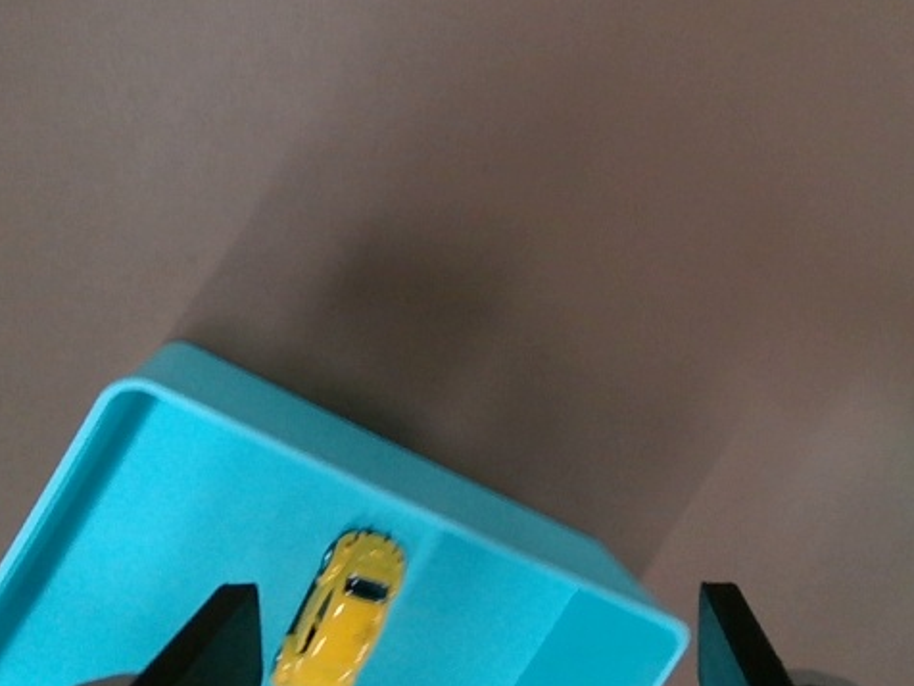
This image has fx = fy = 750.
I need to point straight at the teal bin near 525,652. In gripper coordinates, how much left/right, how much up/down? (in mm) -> Right: 8 mm, then down: 191 mm.
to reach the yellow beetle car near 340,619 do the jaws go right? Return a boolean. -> False
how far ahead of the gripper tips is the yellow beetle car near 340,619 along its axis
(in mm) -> 233 mm.
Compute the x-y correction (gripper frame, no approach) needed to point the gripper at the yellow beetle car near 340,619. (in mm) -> Left: 93 mm, then down: 126 mm.
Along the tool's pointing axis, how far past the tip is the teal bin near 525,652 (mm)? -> 315 mm.
